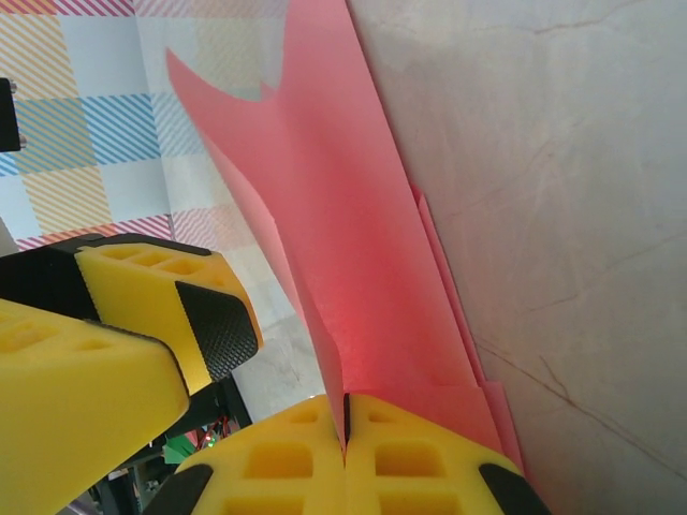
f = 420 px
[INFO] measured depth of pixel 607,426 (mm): 61
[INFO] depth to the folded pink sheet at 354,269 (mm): 104
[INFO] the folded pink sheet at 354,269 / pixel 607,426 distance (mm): 60
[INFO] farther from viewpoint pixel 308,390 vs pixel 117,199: pixel 117,199
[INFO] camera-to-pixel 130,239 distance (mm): 142
